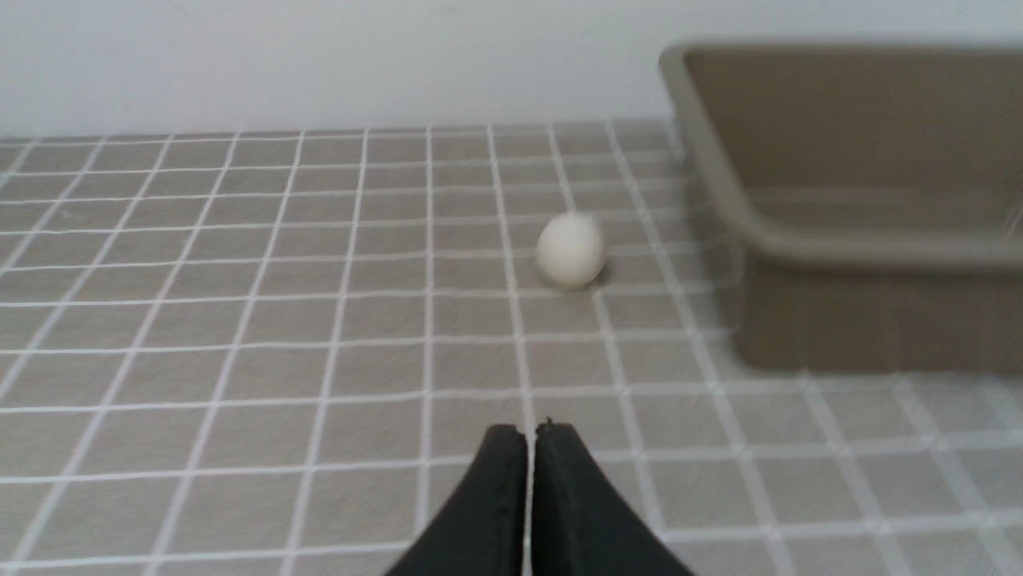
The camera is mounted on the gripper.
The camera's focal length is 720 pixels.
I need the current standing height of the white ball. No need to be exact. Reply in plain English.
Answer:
I'd say 37 mm.
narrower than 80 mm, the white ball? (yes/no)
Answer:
Yes
